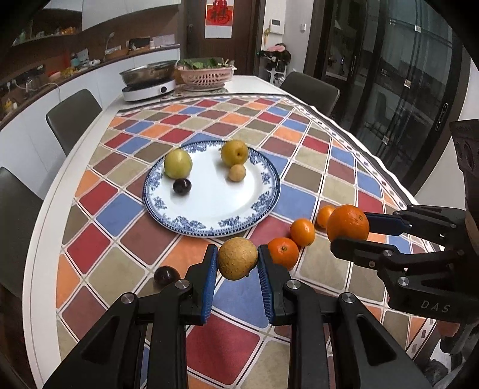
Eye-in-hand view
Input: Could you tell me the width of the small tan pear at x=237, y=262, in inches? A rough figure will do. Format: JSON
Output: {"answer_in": 1}
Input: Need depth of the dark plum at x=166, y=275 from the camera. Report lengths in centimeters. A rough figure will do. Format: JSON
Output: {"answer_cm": 17}
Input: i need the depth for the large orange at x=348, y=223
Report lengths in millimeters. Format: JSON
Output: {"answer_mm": 124}
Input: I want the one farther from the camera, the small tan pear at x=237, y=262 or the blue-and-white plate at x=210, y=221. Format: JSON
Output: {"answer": "blue-and-white plate"}
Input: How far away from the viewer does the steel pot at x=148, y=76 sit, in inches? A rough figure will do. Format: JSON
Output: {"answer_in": 21}
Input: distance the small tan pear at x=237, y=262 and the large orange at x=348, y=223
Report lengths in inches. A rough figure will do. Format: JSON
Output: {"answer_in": 4}
